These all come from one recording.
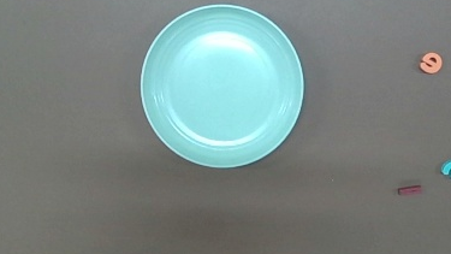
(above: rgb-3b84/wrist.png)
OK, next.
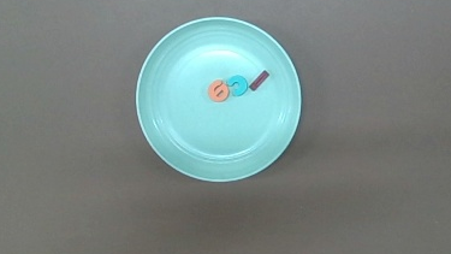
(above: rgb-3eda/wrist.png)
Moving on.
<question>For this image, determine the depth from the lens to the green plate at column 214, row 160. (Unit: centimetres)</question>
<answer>58 cm</answer>
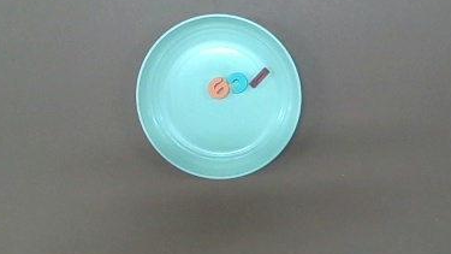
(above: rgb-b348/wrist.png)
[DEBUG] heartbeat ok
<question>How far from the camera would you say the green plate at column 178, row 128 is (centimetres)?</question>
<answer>58 cm</answer>
